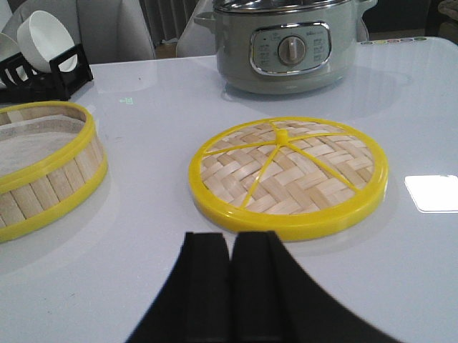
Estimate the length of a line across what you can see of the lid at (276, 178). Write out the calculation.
Physical size ≈ 20.7 cm
Endpoints: (189, 178), (386, 178)
Size in the image = 386 − 189 = 197 px
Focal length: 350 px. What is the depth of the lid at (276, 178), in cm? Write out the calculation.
Distance = focal length × physical size ÷ size in the image = 350 × 20.7 ÷ 197 = 36.8 cm
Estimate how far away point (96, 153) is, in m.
0.439
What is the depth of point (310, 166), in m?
0.364
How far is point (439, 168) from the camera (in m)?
0.394
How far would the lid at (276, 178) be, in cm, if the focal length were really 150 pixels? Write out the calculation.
Distance = focal length × physical size ÷ size in the image = 150 × 20.7 ÷ 197 = 15.8 cm
